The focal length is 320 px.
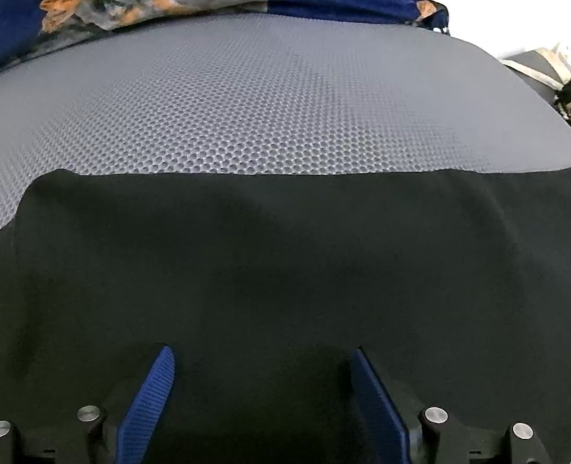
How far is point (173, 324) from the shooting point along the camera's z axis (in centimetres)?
11.8

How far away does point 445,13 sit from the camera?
17.99 inches

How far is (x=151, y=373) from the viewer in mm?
86

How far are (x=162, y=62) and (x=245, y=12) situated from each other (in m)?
0.186

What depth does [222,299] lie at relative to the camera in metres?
0.129

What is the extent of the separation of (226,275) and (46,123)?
0.689 feet

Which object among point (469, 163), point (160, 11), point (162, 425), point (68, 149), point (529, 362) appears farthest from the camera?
point (160, 11)

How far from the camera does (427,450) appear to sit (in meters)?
0.060

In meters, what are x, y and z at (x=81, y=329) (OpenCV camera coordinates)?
(-0.083, 0.039, 0.109)

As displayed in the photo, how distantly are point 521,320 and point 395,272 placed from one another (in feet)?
0.284

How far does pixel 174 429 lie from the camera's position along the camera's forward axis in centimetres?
9.5

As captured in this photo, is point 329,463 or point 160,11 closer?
point 329,463

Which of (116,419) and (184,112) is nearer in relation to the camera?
(116,419)

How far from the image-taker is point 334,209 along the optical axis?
0.164m

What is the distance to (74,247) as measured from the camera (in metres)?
0.128

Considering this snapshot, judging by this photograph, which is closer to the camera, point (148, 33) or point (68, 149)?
point (68, 149)

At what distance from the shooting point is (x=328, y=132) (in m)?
0.214

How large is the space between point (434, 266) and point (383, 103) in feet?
0.525

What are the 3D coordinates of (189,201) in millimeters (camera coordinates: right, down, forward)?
(-46, -15, 151)

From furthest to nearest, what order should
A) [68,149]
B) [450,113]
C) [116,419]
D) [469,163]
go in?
[450,113]
[469,163]
[68,149]
[116,419]

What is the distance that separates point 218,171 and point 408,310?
0.408 ft

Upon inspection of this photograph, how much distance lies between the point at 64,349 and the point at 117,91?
215mm

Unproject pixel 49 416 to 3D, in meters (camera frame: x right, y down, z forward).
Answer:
(-0.090, 0.069, 0.084)
